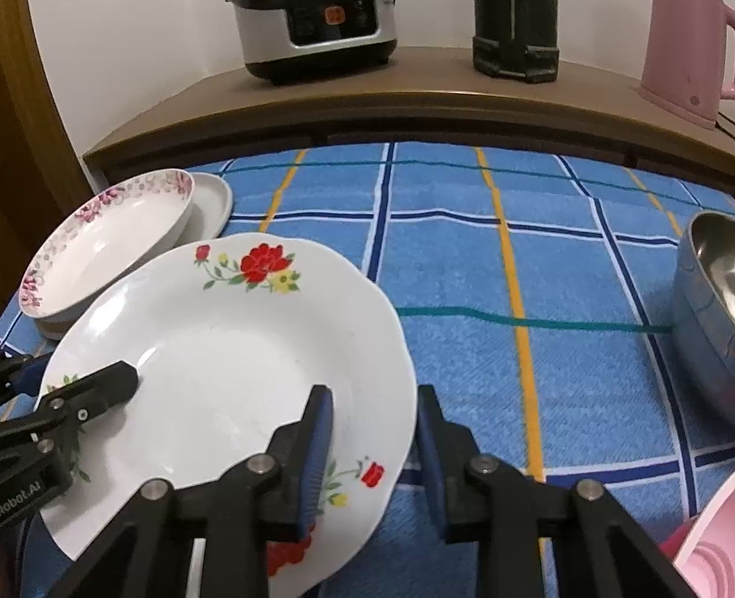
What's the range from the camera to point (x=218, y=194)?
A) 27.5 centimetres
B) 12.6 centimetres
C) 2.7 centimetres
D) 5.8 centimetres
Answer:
A) 27.5 centimetres
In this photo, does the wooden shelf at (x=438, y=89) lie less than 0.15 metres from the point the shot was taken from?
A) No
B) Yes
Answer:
A) No
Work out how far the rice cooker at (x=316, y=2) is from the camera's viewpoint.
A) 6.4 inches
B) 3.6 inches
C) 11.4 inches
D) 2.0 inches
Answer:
C) 11.4 inches
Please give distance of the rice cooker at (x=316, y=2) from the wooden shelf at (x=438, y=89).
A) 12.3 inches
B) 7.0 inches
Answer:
B) 7.0 inches
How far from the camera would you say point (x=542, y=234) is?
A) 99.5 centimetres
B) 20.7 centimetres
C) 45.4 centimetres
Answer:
B) 20.7 centimetres
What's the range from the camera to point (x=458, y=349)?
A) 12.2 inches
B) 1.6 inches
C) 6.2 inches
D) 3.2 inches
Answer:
C) 6.2 inches
